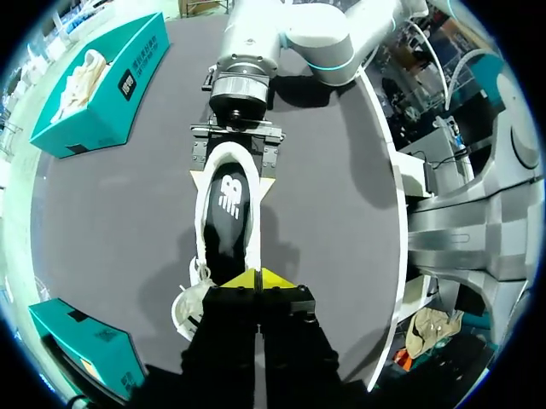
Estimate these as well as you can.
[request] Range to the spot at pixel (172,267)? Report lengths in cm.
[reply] 25.9 cm
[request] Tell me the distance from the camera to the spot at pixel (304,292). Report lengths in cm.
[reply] 8.2 cm
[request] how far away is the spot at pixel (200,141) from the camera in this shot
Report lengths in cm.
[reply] 23.5 cm
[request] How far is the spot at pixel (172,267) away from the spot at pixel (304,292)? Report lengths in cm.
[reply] 25.7 cm
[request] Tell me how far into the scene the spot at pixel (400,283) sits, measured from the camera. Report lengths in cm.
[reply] 33.0 cm
